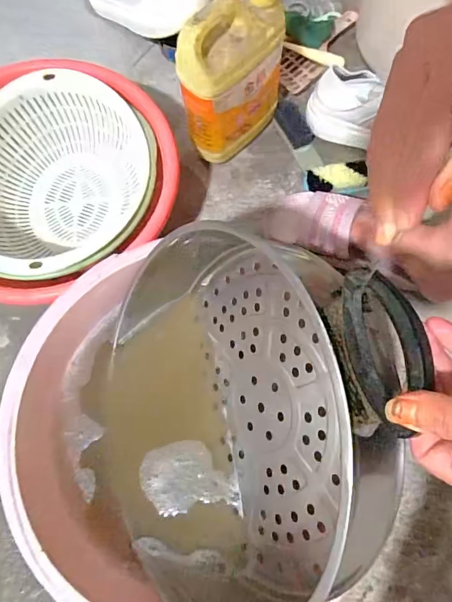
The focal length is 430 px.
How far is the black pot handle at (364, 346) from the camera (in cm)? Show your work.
Endpoints: (360, 269), (410, 437)
Physical size: about 10.0 cm
Size in pixels = sqrt((410 - 360)^2 + (437 - 269)^2) = 175 px
Distance = focal length * physical size / size in pixels = 430 * 10.0 / 175 = 24.6 cm
